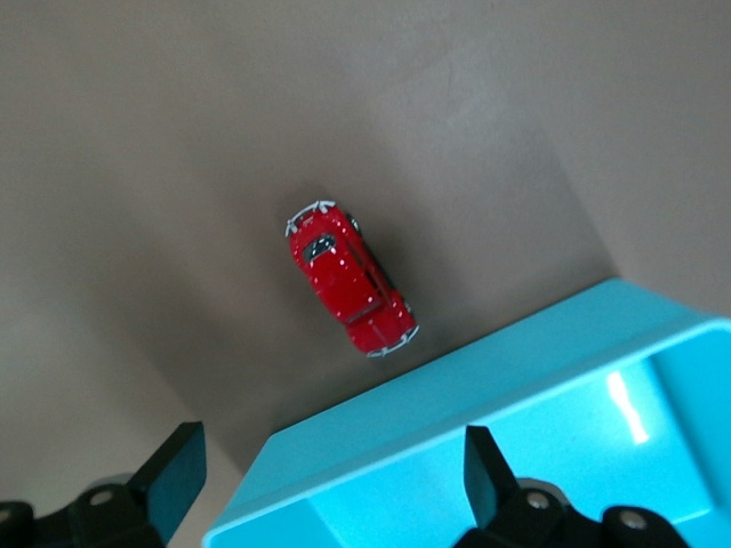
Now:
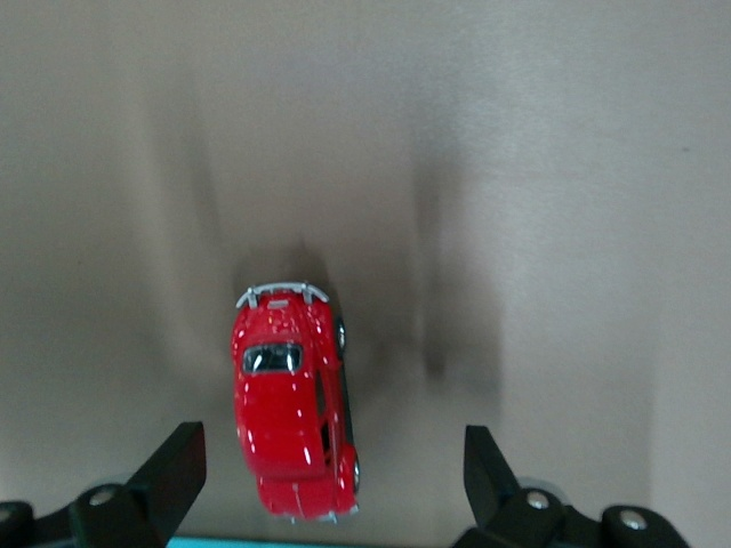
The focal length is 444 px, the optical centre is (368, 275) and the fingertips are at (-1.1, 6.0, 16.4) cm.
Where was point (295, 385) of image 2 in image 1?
[340, 259]
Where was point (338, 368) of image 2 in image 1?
[362, 241]
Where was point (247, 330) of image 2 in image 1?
[298, 243]
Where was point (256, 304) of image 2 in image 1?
[296, 228]
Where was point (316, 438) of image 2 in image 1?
[365, 280]
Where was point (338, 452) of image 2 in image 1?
[386, 291]
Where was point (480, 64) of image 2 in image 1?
[350, 21]
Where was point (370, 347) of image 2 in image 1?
[376, 223]
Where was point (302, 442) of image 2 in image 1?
[360, 289]
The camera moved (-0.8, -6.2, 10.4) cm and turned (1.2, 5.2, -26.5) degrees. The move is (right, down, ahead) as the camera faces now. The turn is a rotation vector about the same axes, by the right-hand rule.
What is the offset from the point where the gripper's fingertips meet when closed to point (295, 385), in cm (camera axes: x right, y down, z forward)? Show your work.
Match in image 1: (340, 259)
Lens distortion: small
Without the rotation = (340, 259) rotated by (-1.2, -5.2, 26.5) degrees = (309, 248)
Shift in y = 248 − 385 = -137 px
Pixels from centre = 248 − 275 = -27 px
Depth = (focal length × move down − pixels from centre × move ahead) / shift = (444 × (-6.2) − (-27) × 10.4) / (-137) = (-2752.8 − (-280.8)) / (-137) = -2472 / (-137) = 18.0 cm
Right of the camera = (x − centre x) × depth / focal length = (295 − 368) × 18.0 / 444 = -3.0 cm
Down from the camera = (y − centre y) × depth / focal length = (385 − 275) × 18.0 / 444 = 4.5 cm
Offset = (right, down, depth) − fingertips = (-3.0, 4.5, 18.0) − (-1.1, 6.0, 16.4) = (-1.9, -1.5, 1.6) cm
Between the fingers? no
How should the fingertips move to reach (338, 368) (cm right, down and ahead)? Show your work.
Match in image 1: (362, 241)
Lens distortion: small
Without the rotation = (362, 241) rotated by (-1.2, -5.2, 26.5) degrees = (337, 242)
Shift in y = 242 − 368 = -126 px
Pixels from centre = 242 − 275 = -33 px
Depth = (focal length × move down − pixels from centre × move ahead) / shift = (444 × (-6.2) − (-33) × 10.4) / (-126) = (-2752.8 − (-343.2)) / (-126) = -2409.6 / (-126) = 19.1 cm
Right of the camera = (x − centre x) × depth / focal length = (338 − 368) × 19.1 / 444 = -1.3 cm
Down from the camera = (y − centre y) × depth / focal length = (368 − 275) × 19.1 / 444 = 4.0 cm
Offset = (right, down, depth) − fingertips = (-1.3, 4.0, 19.1) − (-1.1, 6.0, 16.4) = (-0.2, -2.0, 2.7) cm
Between the fingers? no
